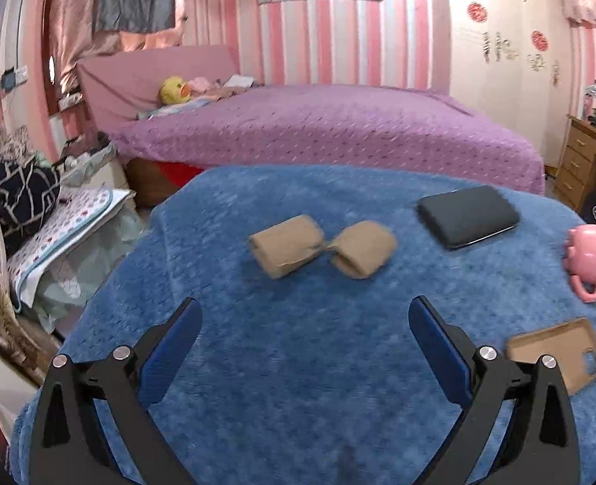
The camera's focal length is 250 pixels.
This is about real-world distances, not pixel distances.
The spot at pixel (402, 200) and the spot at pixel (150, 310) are 12.0 inches apart.
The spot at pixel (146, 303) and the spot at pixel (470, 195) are 15.5 inches apart.
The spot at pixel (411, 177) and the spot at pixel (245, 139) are 28.6 inches apart.
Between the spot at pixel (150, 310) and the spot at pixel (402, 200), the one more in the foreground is the spot at pixel (150, 310).
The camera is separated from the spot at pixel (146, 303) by 7.9 inches.
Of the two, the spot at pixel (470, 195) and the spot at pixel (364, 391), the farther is the spot at pixel (470, 195).
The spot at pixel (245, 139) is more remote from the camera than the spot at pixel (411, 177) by 21.9 inches.
